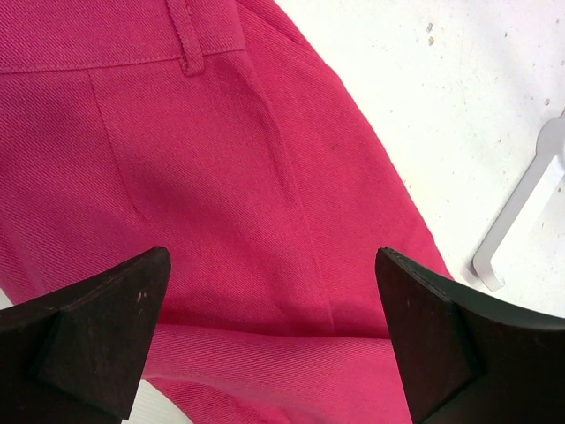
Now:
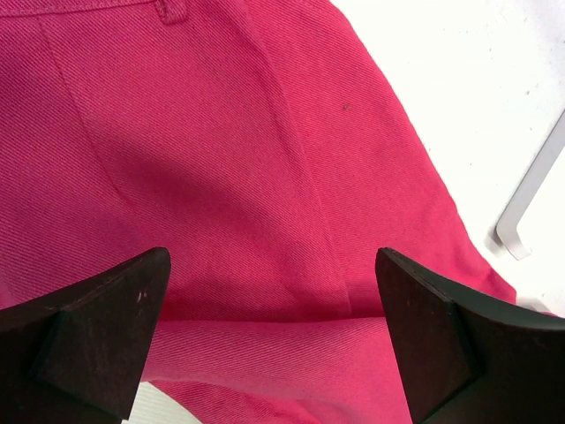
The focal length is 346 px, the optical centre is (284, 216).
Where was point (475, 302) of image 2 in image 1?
on the gripper
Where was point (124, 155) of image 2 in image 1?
[143, 180]
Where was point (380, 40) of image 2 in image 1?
[366, 92]
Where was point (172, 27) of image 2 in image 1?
[191, 79]
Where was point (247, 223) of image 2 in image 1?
[244, 243]
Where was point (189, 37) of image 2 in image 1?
[204, 87]
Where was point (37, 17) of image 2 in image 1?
[88, 70]
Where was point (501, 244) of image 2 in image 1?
[477, 276]
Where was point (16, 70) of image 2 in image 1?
[66, 109]
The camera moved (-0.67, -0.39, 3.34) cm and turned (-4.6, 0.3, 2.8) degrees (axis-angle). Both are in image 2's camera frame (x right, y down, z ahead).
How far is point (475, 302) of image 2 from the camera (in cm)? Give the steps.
Same point in image 1: it moves with the camera, so can't triangulate
Estimated depth ≈ 8.4 cm
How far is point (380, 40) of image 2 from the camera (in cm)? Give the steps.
Same point in image 1: (366, 92)
Lens distortion: small
With the camera's turn undone = (366, 92) rotated by (4.6, -0.3, -2.8) degrees = (360, 56)
Shift in x = 360 - 380 = -20 px
Pixels from centre = 360 - 284 = 76 px
Depth = (focal length · move right - pixels from centre · move ahead) / shift = (346 · (-0.67) - 76 · 3.34) / (-20) = (-231.82 - 253.84) / (-20) = -485.66 / (-20) = 24.3 cm
